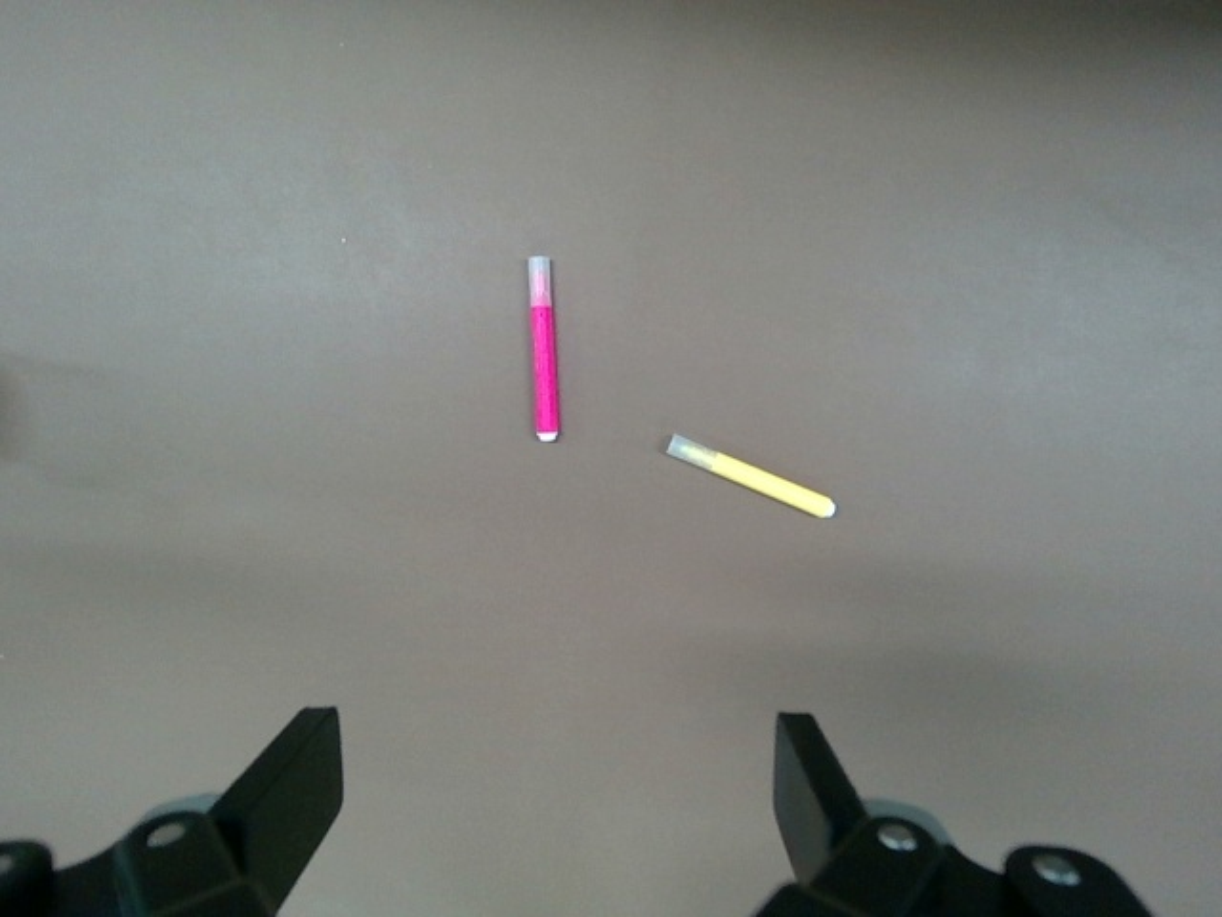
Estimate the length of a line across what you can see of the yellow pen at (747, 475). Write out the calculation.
Physical size ≈ 13.5 cm
Edge pixels: (668, 442), (834, 512)
Apparent size = √((834 − 668)² + (512 − 442)²) = 180 px
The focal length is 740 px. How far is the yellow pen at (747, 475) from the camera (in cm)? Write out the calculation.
Depth = focal length × physical size / apparent size = 740 × 13.5 / 180 = 55.5 cm
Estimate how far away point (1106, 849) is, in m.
0.593
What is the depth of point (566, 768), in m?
0.591
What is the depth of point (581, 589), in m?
0.573
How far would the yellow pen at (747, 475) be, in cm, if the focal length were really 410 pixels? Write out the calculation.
Depth = focal length × physical size / apparent size = 410 × 13.5 / 180 = 30.8 cm
